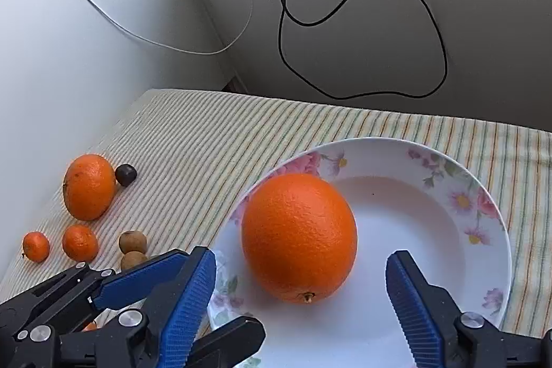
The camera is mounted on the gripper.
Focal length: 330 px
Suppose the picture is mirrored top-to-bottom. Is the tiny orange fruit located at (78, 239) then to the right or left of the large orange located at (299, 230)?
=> Left
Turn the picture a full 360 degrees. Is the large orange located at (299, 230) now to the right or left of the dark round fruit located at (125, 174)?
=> Right
